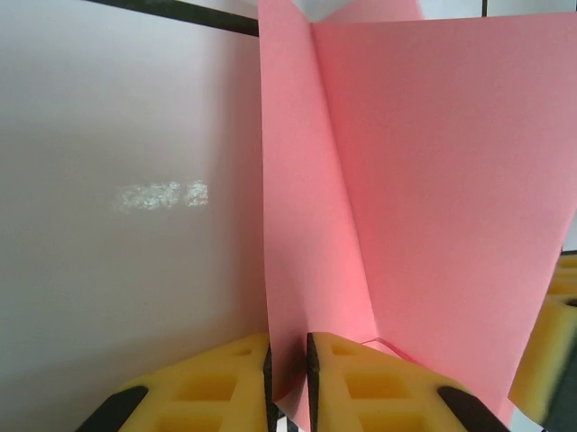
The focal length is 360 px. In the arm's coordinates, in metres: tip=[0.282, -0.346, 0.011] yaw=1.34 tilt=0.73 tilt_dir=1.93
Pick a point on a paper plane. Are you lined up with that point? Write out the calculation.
Paper plane: at (433, 180)
Where the gripper would land, going straight down: (292, 347)
Error right in the image ≈ 0.025 m
Error up in the image ≈ 0.044 m
Image right, in the arm's axes = (cos(yaw), sin(yaw)) = (cos(1.34), sin(1.34)) = (0.229, 0.973)
Image up, in the arm's axes = (-sin(yaw), cos(yaw)) = (-0.973, 0.229)
Move = error right × image right + error up × image up = 0.025 × (0.229, 0.973) + 0.044 × (-0.973, 0.229) = (-0.037, 0.034) m
Target = tip + move = (0.282, -0.346) + (-0.037, 0.034) = (0.245, -0.312) m
Distance to move = √((-0.037)² + 0.034²) = 0.050 m
Lined up (within 0.02 m)? 0.050 ≥ 0.02, so no
